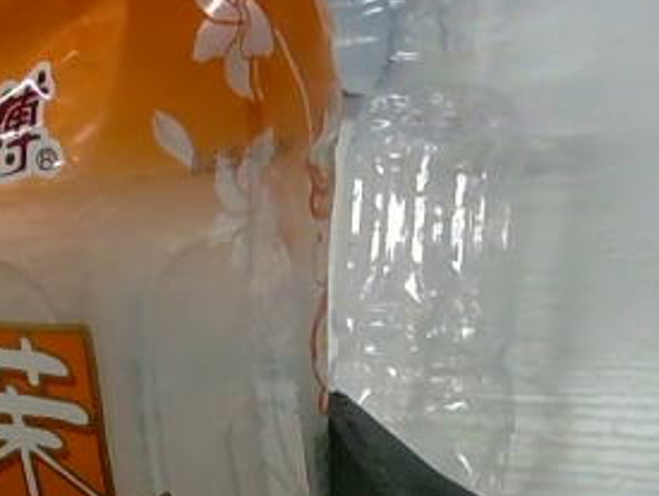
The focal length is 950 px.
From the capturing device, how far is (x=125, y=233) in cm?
9.3

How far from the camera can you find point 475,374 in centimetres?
37.2

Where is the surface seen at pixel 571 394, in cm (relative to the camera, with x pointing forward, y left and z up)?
(35.2, -8.5, -5.2)

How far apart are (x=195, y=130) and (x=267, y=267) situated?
0.02 m

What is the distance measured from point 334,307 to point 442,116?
92 millimetres

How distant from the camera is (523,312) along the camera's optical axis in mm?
370

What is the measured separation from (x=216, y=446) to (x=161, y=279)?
21 mm

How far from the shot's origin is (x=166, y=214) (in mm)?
95

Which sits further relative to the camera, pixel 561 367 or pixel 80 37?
pixel 561 367

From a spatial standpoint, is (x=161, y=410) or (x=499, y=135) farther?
(x=499, y=135)

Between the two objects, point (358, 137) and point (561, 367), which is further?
point (358, 137)

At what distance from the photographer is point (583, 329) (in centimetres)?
35.7

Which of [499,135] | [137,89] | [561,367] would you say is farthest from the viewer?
[499,135]

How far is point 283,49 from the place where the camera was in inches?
4.05

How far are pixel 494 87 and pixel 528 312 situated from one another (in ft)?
0.31

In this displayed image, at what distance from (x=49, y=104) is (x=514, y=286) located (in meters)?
0.30

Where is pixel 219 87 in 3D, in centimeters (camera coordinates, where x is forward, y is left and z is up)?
(9.6, 1.1, 1.6)

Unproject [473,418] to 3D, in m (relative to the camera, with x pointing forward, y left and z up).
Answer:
(0.368, -0.053, -0.064)

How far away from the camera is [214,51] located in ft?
0.31

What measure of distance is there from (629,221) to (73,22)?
0.978ft

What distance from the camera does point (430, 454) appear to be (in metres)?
0.37

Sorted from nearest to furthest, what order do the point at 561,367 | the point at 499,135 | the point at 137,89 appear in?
the point at 137,89
the point at 561,367
the point at 499,135

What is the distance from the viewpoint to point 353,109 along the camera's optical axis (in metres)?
0.42
